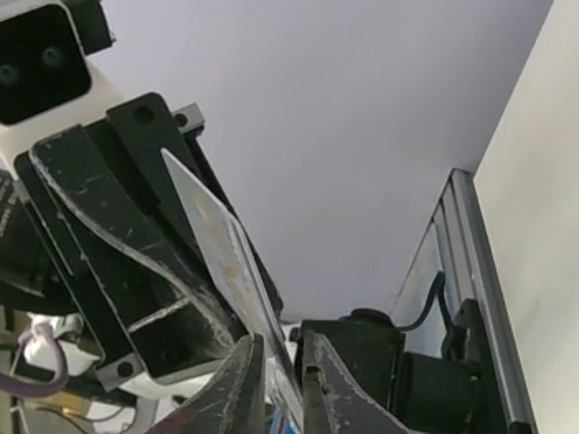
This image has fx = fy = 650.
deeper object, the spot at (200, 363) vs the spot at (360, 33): the spot at (360, 33)
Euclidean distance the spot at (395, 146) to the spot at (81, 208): 0.568 m
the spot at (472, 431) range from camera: 0.489 m
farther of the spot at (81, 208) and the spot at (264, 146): the spot at (264, 146)
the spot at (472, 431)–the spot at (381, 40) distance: 0.401 m
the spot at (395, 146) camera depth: 0.752 m
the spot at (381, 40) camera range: 0.681 m
